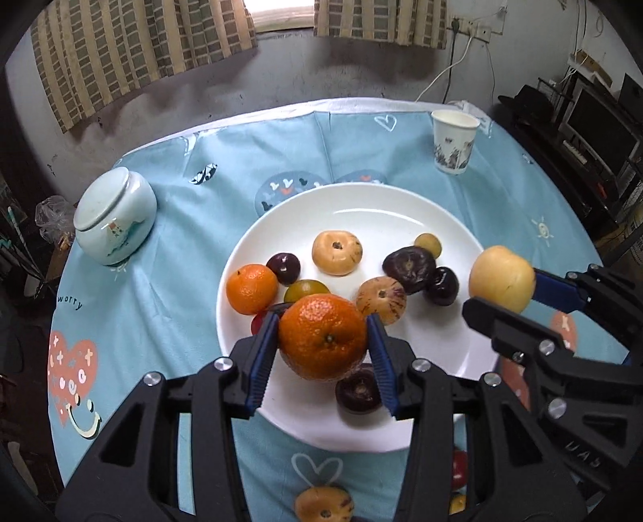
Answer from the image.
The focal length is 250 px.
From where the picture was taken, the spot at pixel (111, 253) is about 226 millimeters away.
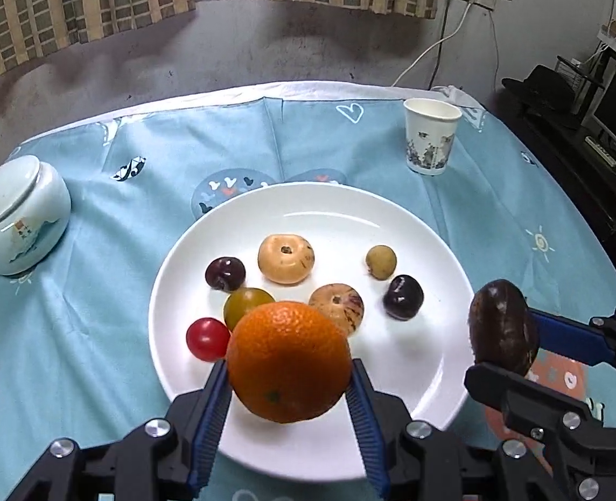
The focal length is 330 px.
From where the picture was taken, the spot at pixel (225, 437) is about 177 millimeters away.
